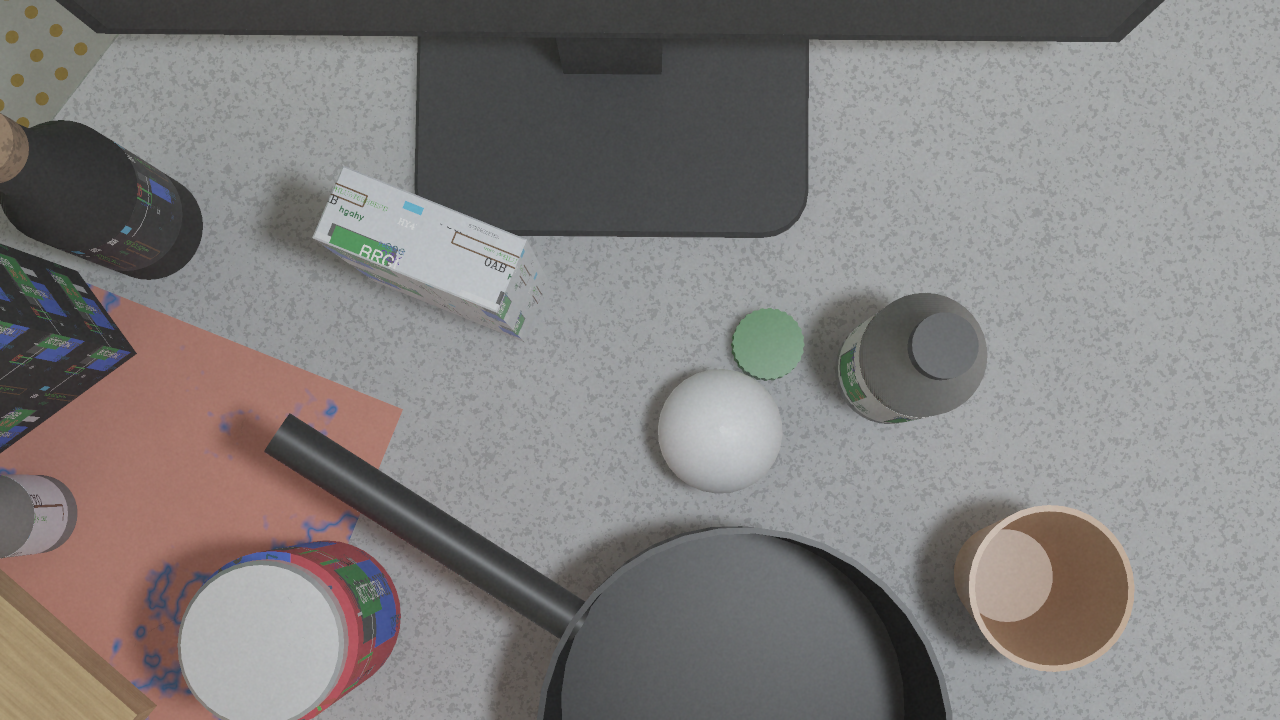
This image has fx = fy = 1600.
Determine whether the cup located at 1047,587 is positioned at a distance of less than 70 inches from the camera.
yes
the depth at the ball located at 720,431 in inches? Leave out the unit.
32.4
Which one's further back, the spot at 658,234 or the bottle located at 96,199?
spot at 658,234
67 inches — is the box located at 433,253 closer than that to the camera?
yes
